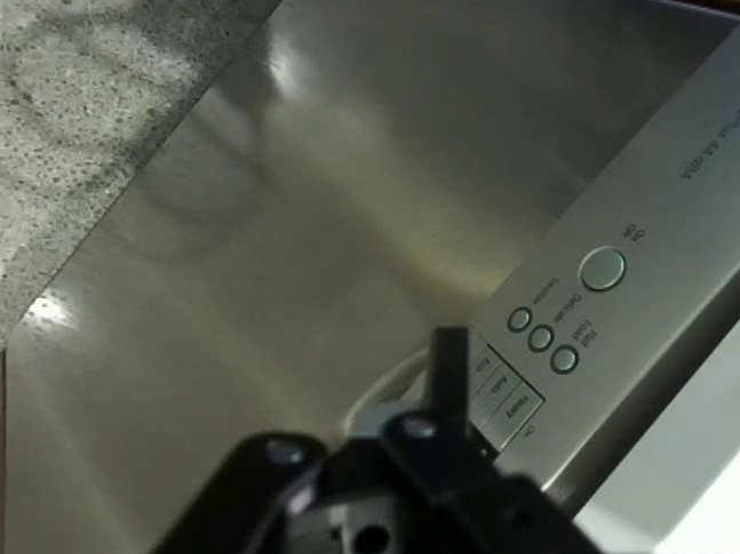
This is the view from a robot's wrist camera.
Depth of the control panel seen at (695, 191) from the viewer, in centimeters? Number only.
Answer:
34.9
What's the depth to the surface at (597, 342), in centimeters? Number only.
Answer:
34.5
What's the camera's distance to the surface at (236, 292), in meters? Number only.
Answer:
0.696
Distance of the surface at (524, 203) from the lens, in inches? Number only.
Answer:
18.1
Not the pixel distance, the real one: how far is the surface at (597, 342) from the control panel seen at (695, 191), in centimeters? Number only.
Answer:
7.9
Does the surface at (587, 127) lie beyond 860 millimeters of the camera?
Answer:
no
